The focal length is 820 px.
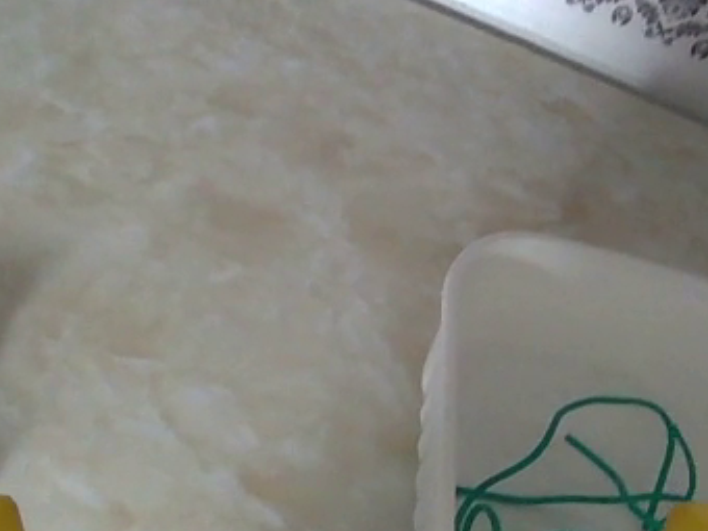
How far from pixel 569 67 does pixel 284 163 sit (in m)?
0.266

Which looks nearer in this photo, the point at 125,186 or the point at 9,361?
the point at 9,361

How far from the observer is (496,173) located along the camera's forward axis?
48.0 cm

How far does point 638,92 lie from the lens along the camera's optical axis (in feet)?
1.966

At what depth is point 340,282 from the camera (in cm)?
39.2

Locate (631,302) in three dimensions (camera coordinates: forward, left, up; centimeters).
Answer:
(35.5, -12.0, -1.6)

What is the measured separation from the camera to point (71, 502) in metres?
0.289

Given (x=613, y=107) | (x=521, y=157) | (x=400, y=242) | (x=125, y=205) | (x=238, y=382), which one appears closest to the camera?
(x=238, y=382)

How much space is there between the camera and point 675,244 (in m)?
0.481

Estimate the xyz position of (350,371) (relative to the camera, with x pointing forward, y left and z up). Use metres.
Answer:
(0.360, 0.001, -0.046)

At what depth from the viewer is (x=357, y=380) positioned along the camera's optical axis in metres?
0.357

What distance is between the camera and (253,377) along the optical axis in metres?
0.344

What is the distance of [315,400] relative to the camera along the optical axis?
1.131 ft

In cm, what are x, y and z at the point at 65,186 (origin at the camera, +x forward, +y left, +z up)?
(38.5, 13.7, 3.8)

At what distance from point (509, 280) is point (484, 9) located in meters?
0.319

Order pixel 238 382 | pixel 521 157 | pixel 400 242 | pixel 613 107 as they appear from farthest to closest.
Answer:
pixel 613 107 → pixel 521 157 → pixel 400 242 → pixel 238 382

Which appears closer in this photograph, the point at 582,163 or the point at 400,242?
the point at 400,242

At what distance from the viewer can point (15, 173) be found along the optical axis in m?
0.382

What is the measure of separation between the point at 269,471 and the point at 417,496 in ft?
0.188

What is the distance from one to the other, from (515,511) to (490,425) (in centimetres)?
3.9

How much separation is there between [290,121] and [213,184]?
0.236 ft

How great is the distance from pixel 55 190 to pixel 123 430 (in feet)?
0.430

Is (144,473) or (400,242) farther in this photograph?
(400,242)
